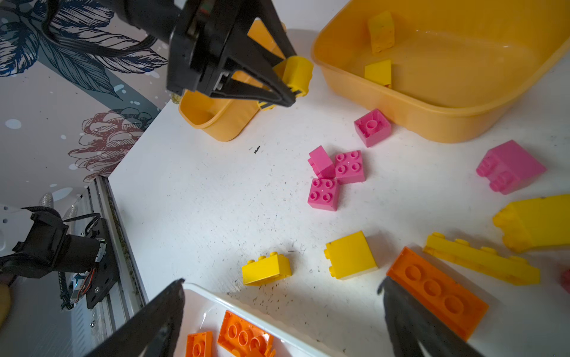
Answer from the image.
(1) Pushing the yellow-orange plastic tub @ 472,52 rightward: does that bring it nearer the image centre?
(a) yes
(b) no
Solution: b
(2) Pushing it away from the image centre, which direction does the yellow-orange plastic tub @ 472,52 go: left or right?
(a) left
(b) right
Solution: b
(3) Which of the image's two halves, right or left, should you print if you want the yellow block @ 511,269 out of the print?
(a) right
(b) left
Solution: b
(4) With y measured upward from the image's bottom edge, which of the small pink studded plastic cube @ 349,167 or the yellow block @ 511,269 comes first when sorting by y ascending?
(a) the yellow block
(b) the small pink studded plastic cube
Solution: a
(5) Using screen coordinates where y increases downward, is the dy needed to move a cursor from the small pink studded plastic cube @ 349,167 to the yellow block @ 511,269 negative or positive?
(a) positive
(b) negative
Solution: a
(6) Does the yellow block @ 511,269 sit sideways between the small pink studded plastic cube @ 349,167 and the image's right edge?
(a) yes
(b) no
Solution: a
